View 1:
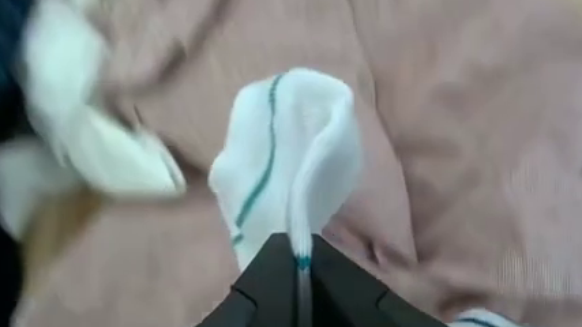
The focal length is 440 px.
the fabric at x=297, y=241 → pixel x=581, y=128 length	18.4 cm
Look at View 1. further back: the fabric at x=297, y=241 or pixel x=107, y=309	pixel x=107, y=309
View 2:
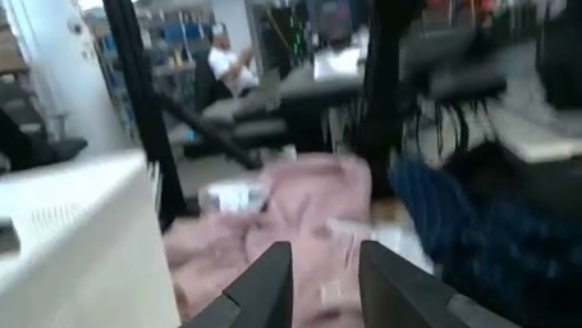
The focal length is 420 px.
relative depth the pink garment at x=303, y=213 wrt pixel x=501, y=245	24.7 cm
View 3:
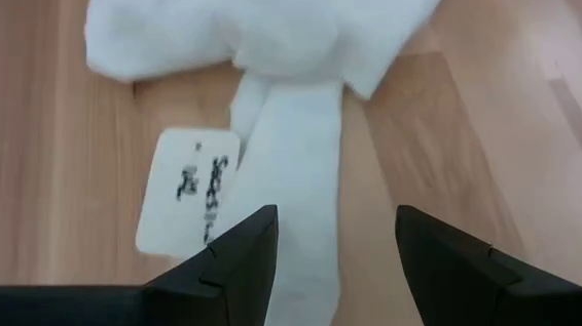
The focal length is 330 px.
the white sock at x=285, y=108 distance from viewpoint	13.3 cm
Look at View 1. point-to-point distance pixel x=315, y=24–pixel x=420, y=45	5.5 cm
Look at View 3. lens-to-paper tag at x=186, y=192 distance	12.9 cm
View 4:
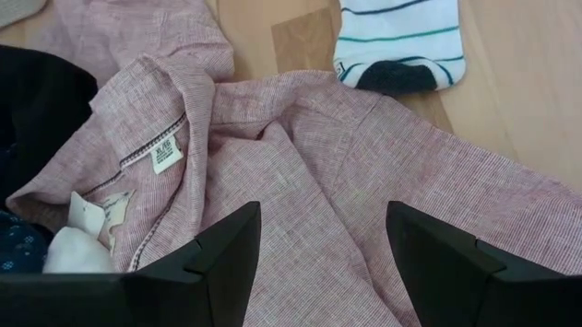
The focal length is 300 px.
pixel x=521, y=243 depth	14.3 cm
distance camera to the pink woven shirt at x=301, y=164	17.5 cm
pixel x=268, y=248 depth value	15.6 cm
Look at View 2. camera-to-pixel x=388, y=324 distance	8.0 cm
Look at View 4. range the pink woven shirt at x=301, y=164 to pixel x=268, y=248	5.1 cm
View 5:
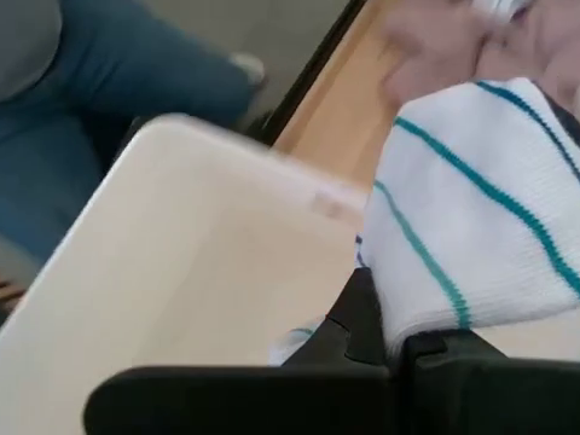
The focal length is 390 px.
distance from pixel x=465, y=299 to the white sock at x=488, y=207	2.2 cm
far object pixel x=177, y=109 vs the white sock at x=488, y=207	pixel x=177, y=109
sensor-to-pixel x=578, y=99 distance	41.4 cm
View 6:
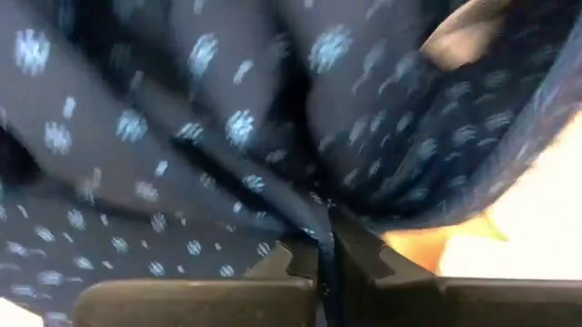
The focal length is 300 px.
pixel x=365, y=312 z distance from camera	6.0 cm
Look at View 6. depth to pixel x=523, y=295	3.5 cm
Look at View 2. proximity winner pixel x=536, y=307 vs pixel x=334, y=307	pixel x=536, y=307
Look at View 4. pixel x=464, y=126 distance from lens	17.4 cm
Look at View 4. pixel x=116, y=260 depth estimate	17.0 cm
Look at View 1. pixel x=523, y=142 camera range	21.2 cm
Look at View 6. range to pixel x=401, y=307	4.4 cm
